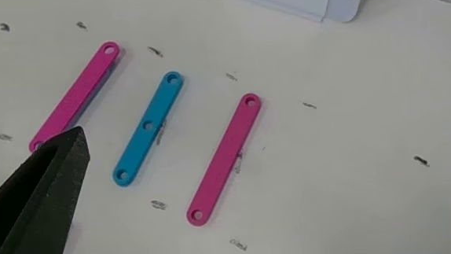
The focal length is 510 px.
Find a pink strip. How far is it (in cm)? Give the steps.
Location: (236, 134)
Edges: (193, 224), (254, 94)
Size in the image = sqrt((254 - 193)^2 + (224 - 94)^2) = 144 px
True size ≈ 12.9 cm
Distance = focal length * true size / size in the image = 510 * 12.9 / 144 = 45.7 cm
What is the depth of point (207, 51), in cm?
49.4
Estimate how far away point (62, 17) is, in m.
0.532
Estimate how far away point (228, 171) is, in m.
0.436
